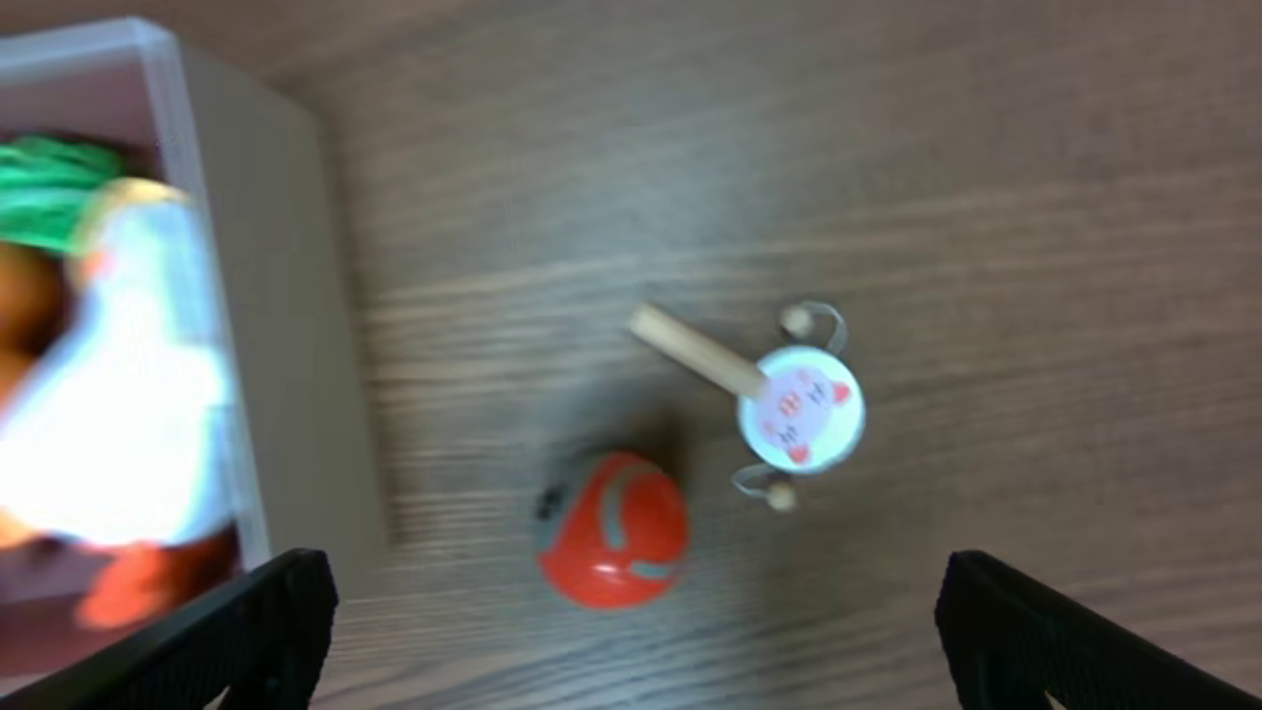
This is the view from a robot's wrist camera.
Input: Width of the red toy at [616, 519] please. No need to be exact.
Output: 5 cm
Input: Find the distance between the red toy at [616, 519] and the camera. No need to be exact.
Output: 22 cm
